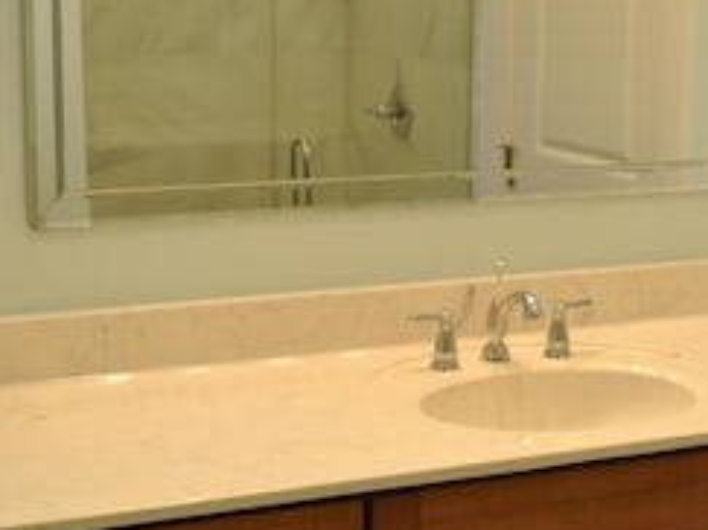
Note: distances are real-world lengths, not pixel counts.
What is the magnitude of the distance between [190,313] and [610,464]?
2.11 ft

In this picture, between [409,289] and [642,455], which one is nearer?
[642,455]

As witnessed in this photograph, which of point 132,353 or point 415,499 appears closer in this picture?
point 415,499

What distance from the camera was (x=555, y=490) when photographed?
1.69m

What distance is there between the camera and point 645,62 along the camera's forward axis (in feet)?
7.37

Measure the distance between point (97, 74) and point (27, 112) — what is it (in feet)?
0.36

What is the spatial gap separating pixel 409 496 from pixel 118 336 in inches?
21.7

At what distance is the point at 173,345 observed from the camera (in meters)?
1.99

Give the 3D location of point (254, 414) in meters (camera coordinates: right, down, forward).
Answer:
(-0.13, 0.20, 1.80)

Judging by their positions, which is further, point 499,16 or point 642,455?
point 499,16

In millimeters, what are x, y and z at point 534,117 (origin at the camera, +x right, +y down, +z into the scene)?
(289, -235, 2179)

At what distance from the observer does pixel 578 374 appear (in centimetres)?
204

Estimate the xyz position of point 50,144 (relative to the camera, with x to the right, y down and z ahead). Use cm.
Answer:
(-42, -17, 188)

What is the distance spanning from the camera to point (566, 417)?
6.72 ft

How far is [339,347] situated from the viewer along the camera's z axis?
6.82ft

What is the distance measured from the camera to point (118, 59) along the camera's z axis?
1.88 m

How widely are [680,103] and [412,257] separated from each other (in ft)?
1.80

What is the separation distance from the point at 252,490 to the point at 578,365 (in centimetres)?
69

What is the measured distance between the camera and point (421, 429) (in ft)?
5.74

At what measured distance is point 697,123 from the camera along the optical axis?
90.8 inches

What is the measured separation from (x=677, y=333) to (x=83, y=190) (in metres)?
0.98
